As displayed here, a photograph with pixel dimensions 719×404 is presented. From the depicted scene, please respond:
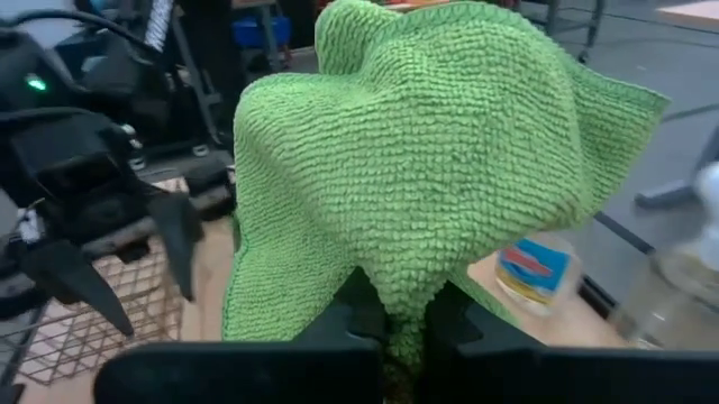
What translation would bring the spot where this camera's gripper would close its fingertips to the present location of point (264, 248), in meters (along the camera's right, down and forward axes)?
(-0.043, -0.004, 0.011)

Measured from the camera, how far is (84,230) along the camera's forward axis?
0.845 ft

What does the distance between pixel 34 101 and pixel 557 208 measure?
0.323 metres

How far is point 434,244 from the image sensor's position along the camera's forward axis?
3.00 inches

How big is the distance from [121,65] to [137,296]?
34.8 centimetres

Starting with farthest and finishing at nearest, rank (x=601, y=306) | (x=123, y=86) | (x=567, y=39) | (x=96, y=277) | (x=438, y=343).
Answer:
(x=567, y=39)
(x=601, y=306)
(x=123, y=86)
(x=96, y=277)
(x=438, y=343)

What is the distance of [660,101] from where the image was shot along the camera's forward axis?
0.094 metres

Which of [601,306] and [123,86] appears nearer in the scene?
[123,86]

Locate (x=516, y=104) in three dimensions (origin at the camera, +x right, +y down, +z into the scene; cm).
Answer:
(3.6, -2.3, 8.5)

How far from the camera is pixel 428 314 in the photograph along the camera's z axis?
0.072 m

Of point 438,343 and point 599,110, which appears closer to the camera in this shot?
point 438,343

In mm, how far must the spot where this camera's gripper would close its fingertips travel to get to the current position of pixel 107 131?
241

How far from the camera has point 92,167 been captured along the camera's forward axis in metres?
0.242

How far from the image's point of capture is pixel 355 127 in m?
0.086

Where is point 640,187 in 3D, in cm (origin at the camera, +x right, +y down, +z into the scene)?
(152.5, -8.6, 198.0)

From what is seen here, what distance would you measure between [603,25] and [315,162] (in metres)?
5.494

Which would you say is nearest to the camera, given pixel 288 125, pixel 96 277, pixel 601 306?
pixel 288 125

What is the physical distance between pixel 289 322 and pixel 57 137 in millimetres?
230

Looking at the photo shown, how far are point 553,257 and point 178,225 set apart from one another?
0.372 meters

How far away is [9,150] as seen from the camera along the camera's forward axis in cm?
22.7

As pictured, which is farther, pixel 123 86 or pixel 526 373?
pixel 123 86

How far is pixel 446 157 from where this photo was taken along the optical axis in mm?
80

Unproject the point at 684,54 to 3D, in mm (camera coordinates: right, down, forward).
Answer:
(2999, -1392, 3370)

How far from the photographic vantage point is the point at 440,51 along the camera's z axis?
8.9 cm

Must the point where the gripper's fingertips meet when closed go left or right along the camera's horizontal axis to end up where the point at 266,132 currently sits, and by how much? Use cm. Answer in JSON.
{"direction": "left", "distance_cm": 3.7}

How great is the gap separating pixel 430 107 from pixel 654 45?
4843mm

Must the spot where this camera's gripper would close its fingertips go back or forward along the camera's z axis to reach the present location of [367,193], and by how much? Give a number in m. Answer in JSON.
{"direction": "back", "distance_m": 0.026}
